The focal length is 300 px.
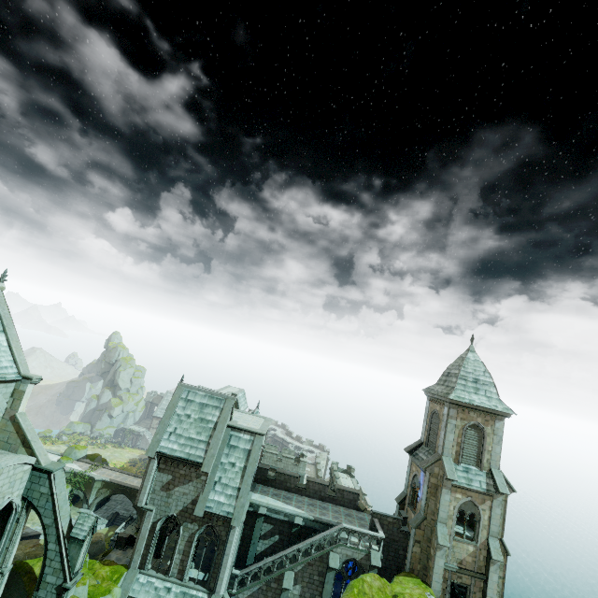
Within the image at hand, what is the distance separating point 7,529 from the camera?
63.1 feet

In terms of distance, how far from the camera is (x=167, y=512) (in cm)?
2433

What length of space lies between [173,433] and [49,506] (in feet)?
27.9

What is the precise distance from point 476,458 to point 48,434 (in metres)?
86.2

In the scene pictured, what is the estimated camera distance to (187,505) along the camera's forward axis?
24406 mm

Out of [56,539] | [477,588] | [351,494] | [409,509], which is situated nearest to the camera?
[56,539]

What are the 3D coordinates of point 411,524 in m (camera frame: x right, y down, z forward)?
(9.47, 18.99, 25.16)

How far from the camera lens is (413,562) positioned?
24.4 meters

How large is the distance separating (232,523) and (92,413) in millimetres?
76235

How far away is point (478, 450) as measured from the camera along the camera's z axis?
25.9 metres

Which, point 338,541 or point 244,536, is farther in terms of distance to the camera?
point 244,536

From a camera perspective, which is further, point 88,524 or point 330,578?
point 330,578

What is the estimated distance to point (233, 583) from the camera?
24.3m

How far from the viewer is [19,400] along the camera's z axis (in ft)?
68.5

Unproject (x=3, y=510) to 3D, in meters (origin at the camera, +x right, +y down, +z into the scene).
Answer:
(-19.38, 13.87, 19.59)

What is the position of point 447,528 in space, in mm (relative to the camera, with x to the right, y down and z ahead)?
(11949, 18508, 24125)

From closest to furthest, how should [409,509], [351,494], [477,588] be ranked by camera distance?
[477,588] < [409,509] < [351,494]

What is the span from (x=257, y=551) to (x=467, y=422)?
2180 cm

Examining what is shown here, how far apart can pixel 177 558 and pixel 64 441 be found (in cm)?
6224

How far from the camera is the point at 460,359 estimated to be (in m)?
29.6

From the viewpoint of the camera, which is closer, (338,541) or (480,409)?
(338,541)

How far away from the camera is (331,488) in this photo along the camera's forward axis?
145ft

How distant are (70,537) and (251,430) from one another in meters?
13.6
